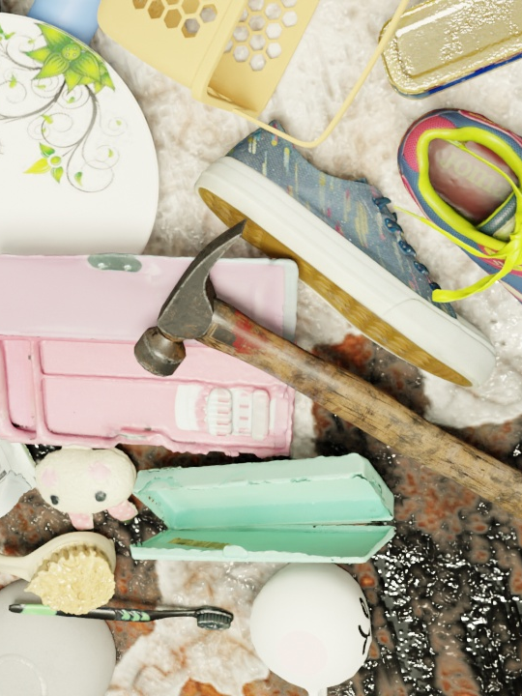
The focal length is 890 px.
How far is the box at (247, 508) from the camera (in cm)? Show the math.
Endpoints: (134, 495), (393, 495)
Actual size ≈ 18.7 cm
Size in pixels = 393 − 134 = 259 px
Depth = focal length × actual size ÷ size in pixels = 890 × 18.7 ÷ 259 = 64.3 cm
